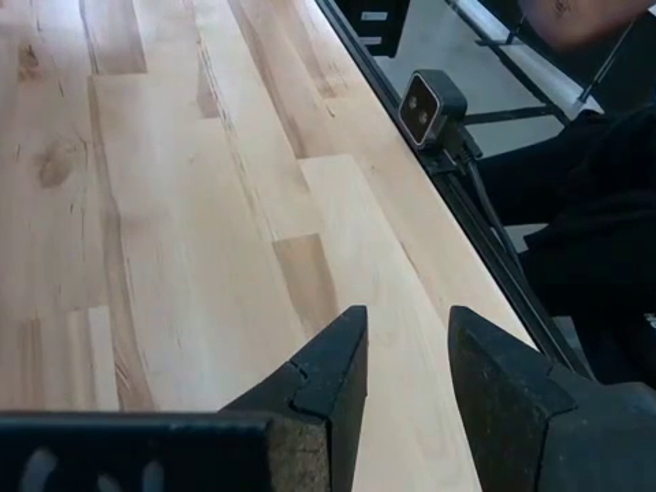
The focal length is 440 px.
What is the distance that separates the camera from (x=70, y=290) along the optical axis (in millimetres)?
248

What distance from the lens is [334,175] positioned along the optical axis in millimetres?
326

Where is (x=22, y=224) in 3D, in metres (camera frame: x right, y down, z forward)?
(-0.174, -0.012, 0.271)

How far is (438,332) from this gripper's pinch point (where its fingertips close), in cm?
15.7

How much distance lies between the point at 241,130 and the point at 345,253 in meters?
0.135

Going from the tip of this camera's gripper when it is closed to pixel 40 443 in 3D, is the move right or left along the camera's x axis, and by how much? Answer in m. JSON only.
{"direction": "left", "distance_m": 0.044}

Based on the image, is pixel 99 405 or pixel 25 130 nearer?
pixel 99 405

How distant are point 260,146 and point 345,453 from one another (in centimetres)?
29.1

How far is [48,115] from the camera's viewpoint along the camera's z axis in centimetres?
32.9

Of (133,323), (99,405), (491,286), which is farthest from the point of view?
(491,286)

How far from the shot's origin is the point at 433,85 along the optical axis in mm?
322

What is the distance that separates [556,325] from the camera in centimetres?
27.7

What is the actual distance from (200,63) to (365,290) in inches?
10.15

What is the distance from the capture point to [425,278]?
27.9 cm

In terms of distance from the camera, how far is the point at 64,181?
0.294 metres

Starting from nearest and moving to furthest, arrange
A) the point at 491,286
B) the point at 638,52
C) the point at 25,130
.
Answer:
the point at 491,286 < the point at 25,130 < the point at 638,52

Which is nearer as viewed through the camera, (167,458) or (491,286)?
(167,458)

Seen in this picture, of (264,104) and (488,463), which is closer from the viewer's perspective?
(488,463)

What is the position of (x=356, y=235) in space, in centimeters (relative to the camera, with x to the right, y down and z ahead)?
(1.9, -0.7, 29.4)

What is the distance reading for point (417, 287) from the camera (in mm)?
273

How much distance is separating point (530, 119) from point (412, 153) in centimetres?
186.0

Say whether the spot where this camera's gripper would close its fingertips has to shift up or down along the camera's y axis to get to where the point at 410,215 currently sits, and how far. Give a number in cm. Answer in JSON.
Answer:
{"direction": "up", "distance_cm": 4.2}

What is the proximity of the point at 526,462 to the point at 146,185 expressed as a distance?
0.947 ft

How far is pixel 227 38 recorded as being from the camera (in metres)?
0.421

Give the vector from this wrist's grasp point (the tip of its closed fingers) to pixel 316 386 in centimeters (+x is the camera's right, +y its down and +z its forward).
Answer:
(-2.3, 0.1, -4.1)

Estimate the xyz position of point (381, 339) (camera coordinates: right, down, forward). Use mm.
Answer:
(31, 53, 249)

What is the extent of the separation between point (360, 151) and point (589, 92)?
2117mm
